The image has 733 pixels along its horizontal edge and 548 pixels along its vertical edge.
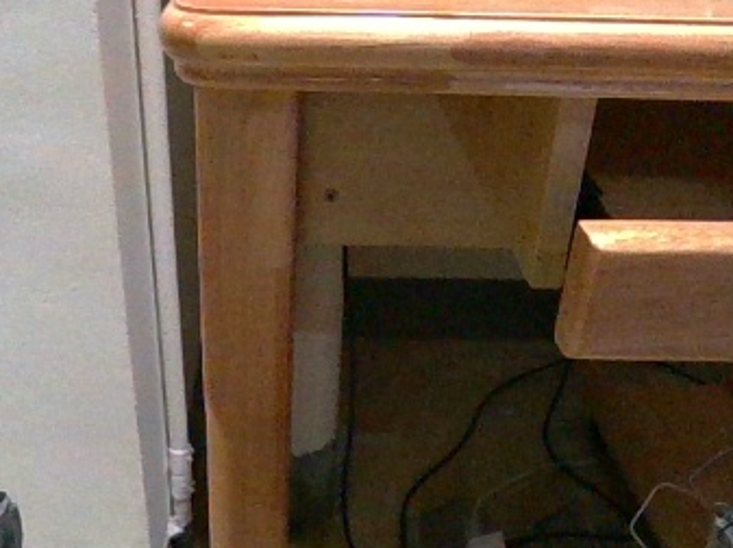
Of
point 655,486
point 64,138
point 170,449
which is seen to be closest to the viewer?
point 64,138

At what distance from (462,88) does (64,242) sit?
45.9 cm

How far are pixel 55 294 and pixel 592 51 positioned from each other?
51.9 centimetres

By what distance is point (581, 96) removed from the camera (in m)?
0.305

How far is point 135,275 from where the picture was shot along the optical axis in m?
0.713

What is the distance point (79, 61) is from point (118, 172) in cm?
8.7

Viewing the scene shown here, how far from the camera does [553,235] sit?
34.8 cm

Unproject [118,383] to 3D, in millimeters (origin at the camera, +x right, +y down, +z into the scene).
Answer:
(-216, 95, 735)

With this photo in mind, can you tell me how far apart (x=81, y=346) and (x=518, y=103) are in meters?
0.495

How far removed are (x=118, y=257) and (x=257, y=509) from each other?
33.4 cm

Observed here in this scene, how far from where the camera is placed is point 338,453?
43.52 inches

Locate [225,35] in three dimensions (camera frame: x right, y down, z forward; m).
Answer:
(-0.048, -0.080, 0.296)

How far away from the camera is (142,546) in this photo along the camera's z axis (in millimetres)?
821

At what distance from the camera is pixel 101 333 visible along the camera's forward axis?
71.0 centimetres

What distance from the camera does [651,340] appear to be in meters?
0.308

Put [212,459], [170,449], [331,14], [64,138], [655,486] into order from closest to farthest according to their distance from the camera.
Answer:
[331,14]
[212,459]
[64,138]
[170,449]
[655,486]

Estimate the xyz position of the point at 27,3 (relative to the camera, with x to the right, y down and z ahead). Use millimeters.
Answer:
(-233, -185, 591)

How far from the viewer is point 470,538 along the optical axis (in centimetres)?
106.0

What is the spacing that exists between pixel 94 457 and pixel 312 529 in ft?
1.290

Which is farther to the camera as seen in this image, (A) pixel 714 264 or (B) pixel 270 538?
(B) pixel 270 538

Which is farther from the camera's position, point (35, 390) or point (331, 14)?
point (35, 390)

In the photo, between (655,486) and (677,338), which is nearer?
(677,338)

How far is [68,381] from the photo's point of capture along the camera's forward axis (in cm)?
72.8
